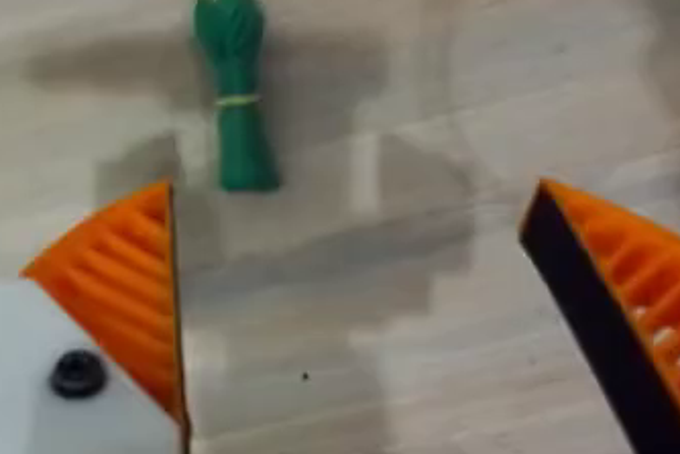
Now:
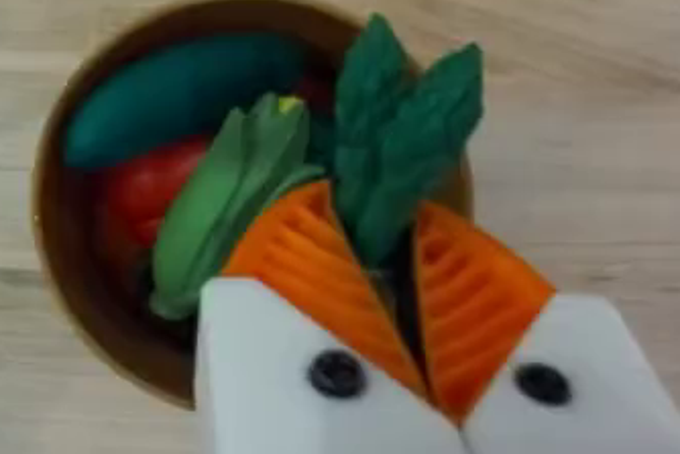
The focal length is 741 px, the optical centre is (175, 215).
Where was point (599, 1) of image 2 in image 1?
out of view
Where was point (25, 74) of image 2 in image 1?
out of view
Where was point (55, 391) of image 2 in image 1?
out of view
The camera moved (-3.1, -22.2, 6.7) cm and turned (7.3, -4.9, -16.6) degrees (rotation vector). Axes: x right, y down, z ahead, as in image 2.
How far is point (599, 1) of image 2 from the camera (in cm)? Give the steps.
Same point in image 1: out of view, so can't triangulate
Depth ≈ 35.1 cm
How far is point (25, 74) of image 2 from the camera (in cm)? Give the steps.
Same point in image 1: out of view, so can't triangulate
Depth ≈ 37.2 cm
